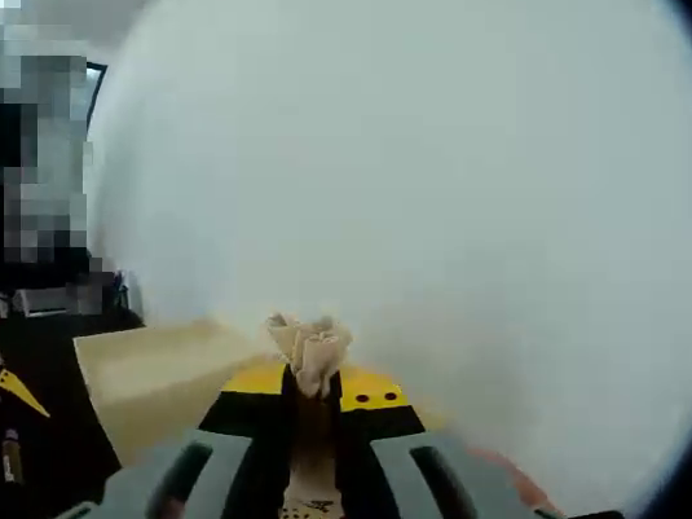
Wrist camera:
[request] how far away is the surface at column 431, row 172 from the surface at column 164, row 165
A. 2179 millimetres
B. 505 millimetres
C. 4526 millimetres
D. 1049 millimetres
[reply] B. 505 millimetres
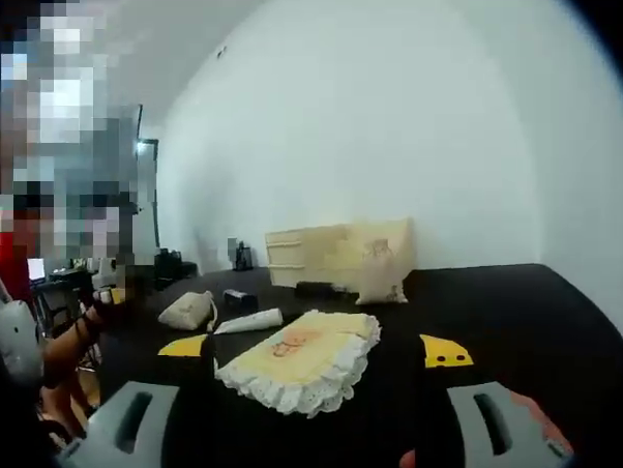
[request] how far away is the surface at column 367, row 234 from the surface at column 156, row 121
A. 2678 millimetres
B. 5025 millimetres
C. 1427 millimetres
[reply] A. 2678 millimetres
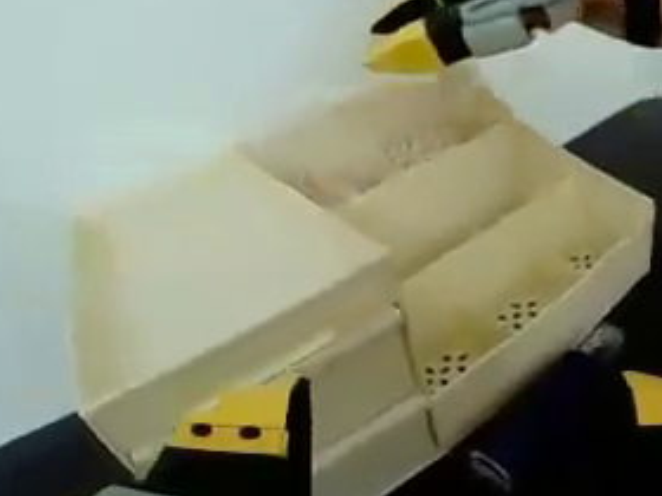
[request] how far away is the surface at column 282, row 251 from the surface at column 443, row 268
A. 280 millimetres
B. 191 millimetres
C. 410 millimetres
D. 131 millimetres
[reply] D. 131 millimetres
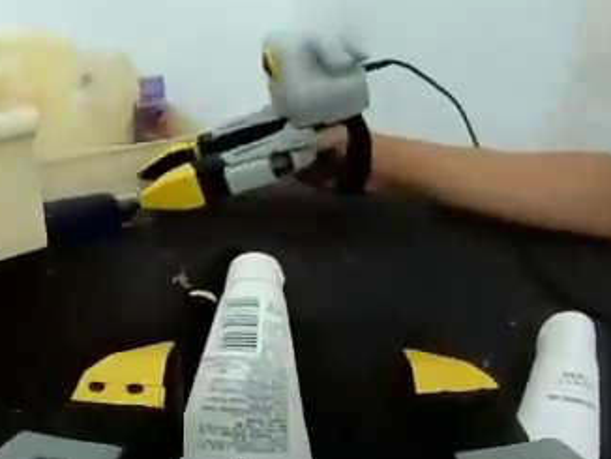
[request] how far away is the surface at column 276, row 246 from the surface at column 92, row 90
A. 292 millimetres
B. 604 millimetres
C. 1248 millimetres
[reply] A. 292 millimetres
